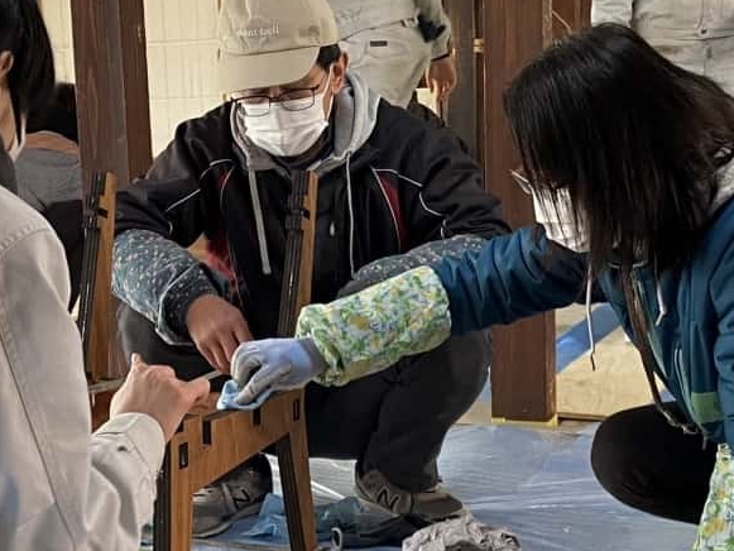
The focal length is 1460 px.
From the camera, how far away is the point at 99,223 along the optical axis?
2642 millimetres

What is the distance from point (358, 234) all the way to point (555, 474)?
828 millimetres

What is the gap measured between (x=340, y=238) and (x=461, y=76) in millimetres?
3426

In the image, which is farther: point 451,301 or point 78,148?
point 78,148

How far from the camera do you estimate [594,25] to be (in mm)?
2105

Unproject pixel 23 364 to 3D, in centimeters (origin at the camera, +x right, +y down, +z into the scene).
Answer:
(-27, 7, 112)

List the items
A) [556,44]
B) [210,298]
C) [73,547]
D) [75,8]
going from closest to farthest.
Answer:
1. [73,547]
2. [556,44]
3. [210,298]
4. [75,8]

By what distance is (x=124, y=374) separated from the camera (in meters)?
3.51

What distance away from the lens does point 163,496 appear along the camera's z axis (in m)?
2.02

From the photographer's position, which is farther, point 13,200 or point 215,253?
point 215,253

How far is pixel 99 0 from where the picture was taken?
4007mm

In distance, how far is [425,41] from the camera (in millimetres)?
4561

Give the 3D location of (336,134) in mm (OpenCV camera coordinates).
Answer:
(-57, -264, 2757)

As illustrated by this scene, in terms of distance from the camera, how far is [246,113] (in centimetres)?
271

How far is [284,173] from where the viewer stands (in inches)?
109

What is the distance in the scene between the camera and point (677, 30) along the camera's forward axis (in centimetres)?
395

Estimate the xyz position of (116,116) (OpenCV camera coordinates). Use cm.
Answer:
(-69, -44, 403)

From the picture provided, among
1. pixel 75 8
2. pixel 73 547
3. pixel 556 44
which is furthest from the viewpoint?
pixel 75 8

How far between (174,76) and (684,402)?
530 centimetres

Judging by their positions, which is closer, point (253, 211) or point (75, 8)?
point (253, 211)

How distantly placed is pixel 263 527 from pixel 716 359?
48.9 inches

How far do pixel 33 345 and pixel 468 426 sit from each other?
2.70 meters

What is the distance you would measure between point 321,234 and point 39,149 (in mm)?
1624
